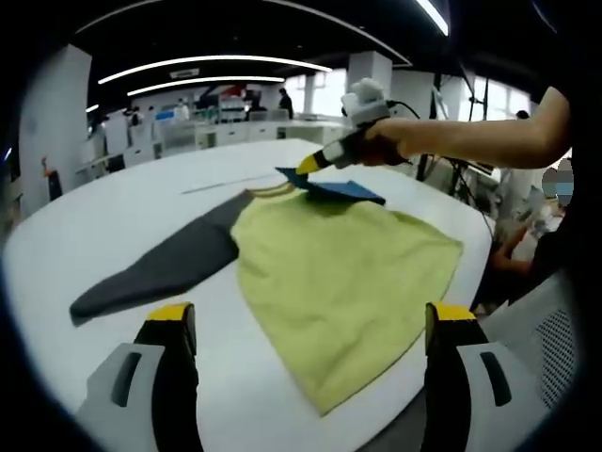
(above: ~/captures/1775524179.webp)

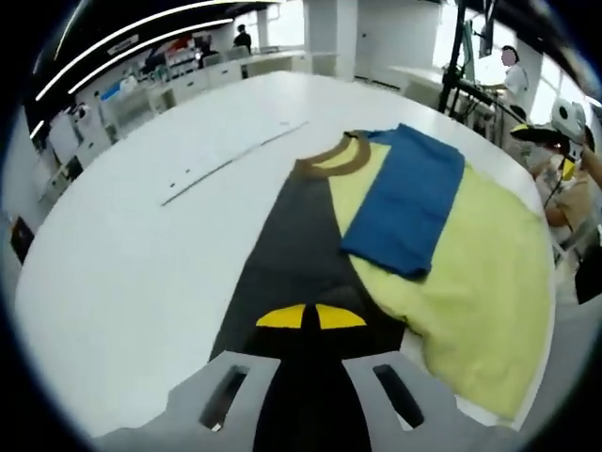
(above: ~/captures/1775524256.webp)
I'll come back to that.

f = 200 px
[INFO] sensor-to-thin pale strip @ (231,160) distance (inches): 10.8
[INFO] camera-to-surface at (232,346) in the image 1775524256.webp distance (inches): 4.8
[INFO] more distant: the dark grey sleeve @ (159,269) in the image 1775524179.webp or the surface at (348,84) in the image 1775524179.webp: surface at (348,84) in the image 1775524179.webp
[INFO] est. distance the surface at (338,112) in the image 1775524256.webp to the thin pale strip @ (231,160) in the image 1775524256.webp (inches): 10.3
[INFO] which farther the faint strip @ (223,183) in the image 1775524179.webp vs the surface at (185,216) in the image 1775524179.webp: faint strip @ (223,183) in the image 1775524179.webp
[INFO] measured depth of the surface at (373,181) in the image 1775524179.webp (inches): 23.3
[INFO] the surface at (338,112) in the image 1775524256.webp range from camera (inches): 15.4
